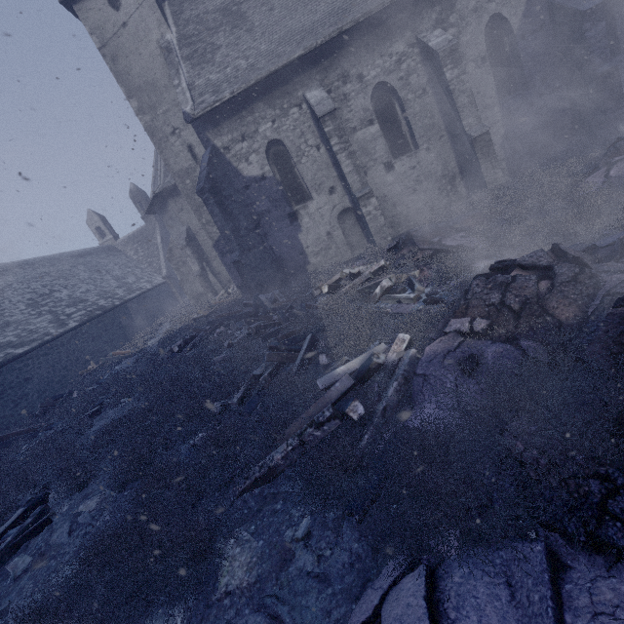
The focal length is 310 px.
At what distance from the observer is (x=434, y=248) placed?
7367 mm

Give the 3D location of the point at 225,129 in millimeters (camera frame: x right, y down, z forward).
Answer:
(-3217, -6816, 11633)

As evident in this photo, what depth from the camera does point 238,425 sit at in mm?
4719

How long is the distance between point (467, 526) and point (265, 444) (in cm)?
248

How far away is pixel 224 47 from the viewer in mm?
11875

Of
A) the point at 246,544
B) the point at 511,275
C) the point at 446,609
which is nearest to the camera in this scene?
the point at 446,609

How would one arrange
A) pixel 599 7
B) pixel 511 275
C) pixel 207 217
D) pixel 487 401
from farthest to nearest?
pixel 207 217, pixel 599 7, pixel 511 275, pixel 487 401

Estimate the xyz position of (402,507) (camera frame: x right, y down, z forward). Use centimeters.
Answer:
(69, 149, 238)

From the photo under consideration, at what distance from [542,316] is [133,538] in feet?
17.0

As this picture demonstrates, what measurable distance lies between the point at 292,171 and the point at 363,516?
12.2 metres

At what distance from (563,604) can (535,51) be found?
15680 millimetres

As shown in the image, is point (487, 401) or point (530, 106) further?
point (530, 106)

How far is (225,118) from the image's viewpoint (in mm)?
11531

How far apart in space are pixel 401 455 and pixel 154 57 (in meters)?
17.3

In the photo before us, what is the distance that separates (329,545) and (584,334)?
3.08m

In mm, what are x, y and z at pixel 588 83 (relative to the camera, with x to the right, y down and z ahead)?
(9323, -7712, 10523)

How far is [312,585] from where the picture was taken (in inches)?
96.2

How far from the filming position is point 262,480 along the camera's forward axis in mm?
3648

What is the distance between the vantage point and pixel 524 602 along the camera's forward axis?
173 cm

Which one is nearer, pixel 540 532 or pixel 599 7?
pixel 540 532

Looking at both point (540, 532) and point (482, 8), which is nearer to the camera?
point (540, 532)

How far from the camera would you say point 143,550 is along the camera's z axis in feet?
10.6

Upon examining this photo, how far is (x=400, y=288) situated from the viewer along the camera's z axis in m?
6.87
